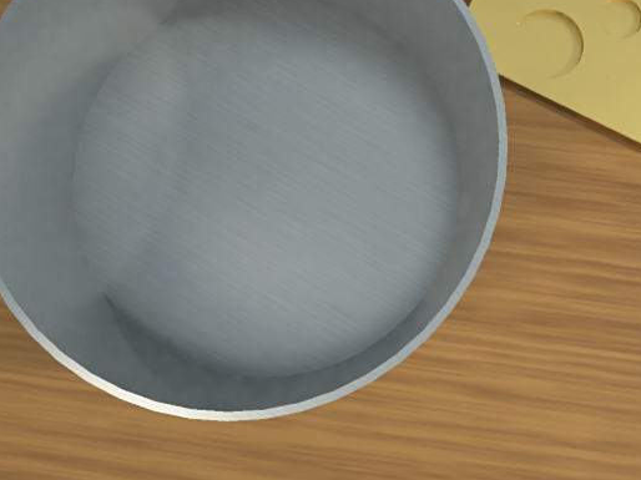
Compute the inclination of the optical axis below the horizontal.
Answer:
about 85°
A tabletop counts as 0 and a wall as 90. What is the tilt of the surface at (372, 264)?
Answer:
about 0°
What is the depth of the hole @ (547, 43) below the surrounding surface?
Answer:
about 4 millimetres
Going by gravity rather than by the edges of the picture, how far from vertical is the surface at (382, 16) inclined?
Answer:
about 2°
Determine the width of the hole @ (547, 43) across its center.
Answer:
about 37 millimetres
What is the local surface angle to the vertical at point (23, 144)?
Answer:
about 1°
